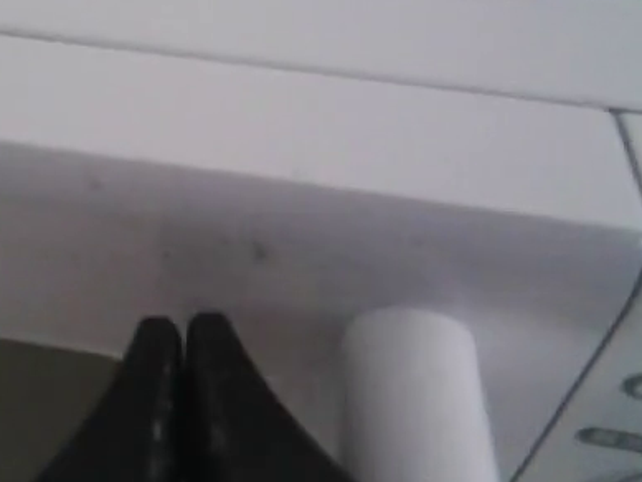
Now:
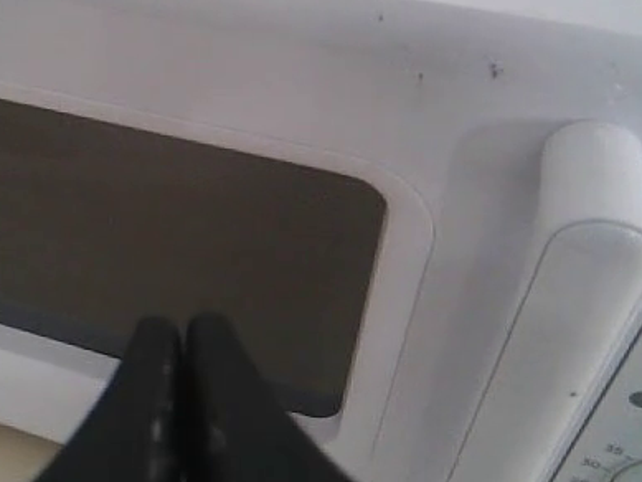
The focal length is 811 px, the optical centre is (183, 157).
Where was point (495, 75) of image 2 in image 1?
[261, 255]
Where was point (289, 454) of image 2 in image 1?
on the gripper
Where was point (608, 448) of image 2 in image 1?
out of view
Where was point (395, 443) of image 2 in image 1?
out of view
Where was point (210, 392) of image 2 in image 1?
on the gripper
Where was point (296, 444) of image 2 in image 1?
on the gripper
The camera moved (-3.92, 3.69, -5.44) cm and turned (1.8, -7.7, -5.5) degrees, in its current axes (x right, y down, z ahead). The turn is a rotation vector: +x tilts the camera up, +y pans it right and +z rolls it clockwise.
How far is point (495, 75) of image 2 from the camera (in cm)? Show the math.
Same point in image 1: (261, 255)
Lens distortion: small
Without the rotation = (261, 255) rotated by (-1.8, 7.7, 5.5) degrees = (362, 296)
Parallax in y = 296 - 75 = 221 px
Pixels from centre = 296 - 157 = 139 px
Depth = (focal length * move down - pixels from centre * move ahead) / parallax = (811 * 3.69 - 139 * (-5.44)) / 221 = (2992.59 - (-756.16)) / 221 = 3748.75 / 221 = 17.0 cm
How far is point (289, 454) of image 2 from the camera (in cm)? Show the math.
Same point in image 1: it moves with the camera, so can't triangulate
Depth by eye ~ 8.0 cm
